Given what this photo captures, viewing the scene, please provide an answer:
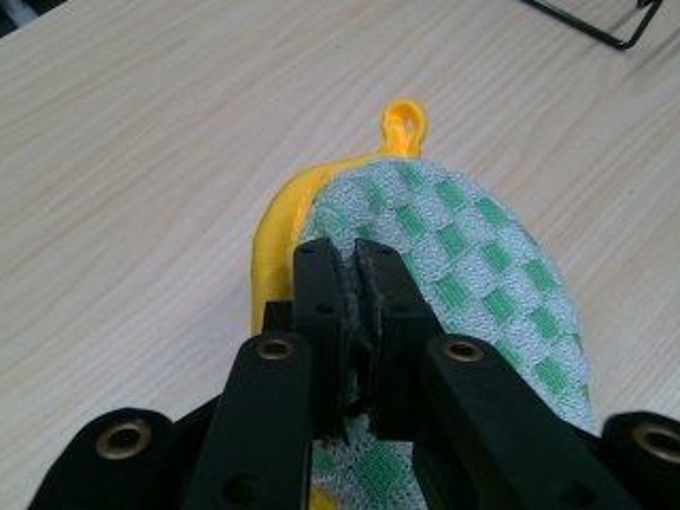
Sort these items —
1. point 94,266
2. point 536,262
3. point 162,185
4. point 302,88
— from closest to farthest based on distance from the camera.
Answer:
point 536,262, point 94,266, point 162,185, point 302,88

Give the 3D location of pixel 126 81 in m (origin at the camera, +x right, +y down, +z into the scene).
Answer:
(-0.145, -0.118, 0.301)

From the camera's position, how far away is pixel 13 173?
0.269 m

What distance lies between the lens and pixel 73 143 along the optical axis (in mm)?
278

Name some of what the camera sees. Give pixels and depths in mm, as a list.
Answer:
- rack (623, 43): 293 mm
- checked cloth (474, 270): 148 mm

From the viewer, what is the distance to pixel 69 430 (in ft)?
0.661

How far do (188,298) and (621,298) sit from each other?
20.8 centimetres

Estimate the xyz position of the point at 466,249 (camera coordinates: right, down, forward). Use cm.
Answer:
(4.0, -0.2, 15.1)

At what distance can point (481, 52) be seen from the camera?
0.984 ft

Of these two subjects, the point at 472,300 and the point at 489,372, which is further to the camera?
the point at 472,300

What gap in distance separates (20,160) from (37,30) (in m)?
0.128

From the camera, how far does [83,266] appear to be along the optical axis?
9.41 inches

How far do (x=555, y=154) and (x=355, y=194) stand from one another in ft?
0.567

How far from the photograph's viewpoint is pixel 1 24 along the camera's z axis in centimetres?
137.3

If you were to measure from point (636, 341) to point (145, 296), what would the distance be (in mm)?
233

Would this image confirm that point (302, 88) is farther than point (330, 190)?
Yes

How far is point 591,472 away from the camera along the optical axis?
0.172 ft

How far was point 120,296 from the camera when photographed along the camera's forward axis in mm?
231
